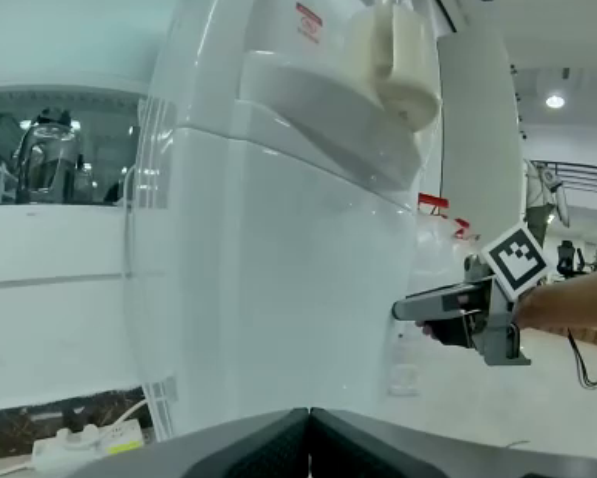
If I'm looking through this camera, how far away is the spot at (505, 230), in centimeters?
roughly 91.7 cm
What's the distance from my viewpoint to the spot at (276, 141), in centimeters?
roughly 14.3 cm
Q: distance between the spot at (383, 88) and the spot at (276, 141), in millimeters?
roughly 87 mm
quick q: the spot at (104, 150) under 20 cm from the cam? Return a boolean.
false
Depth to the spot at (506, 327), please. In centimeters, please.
roughly 19.8 cm
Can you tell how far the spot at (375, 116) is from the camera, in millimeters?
roughly 167 mm
